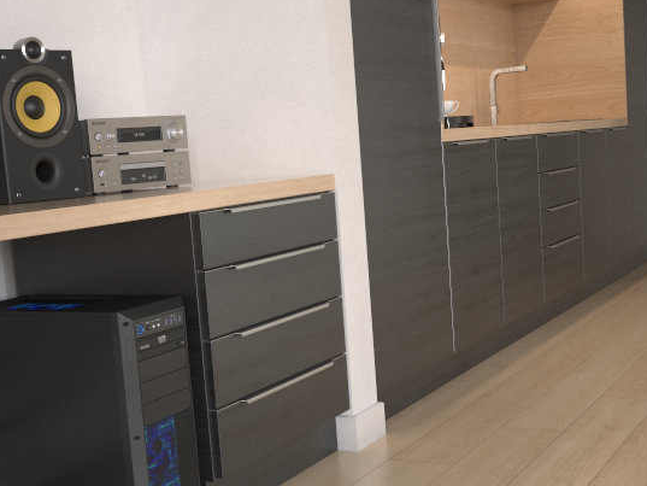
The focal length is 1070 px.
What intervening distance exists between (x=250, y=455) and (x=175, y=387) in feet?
0.97

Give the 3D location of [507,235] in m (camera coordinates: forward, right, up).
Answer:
(4.02, 0.69, 0.03)

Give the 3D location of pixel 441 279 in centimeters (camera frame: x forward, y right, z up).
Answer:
(345, 38, -12)

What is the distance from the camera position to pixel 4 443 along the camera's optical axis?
2319mm

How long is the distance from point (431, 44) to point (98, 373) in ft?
5.67

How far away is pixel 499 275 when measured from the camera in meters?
3.93

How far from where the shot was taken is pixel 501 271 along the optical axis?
3960 millimetres

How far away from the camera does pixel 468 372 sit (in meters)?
3.74

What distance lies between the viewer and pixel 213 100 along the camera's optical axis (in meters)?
2.98

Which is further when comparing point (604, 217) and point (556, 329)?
point (604, 217)

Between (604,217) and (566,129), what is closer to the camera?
(566,129)

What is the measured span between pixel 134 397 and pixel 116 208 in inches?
15.3

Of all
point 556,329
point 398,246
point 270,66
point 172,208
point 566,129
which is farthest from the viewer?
point 566,129

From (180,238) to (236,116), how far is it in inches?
28.5

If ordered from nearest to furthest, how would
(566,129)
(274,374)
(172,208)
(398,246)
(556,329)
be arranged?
(172,208), (274,374), (398,246), (556,329), (566,129)

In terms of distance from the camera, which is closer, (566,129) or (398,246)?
(398,246)

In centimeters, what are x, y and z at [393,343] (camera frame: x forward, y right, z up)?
(312, 20, -29)

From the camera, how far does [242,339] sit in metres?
2.42

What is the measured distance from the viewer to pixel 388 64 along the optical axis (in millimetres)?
3124

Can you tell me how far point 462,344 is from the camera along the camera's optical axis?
359 centimetres

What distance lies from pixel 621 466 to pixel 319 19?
1.35 m

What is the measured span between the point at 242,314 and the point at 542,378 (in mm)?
1495

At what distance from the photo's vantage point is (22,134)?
2.30m
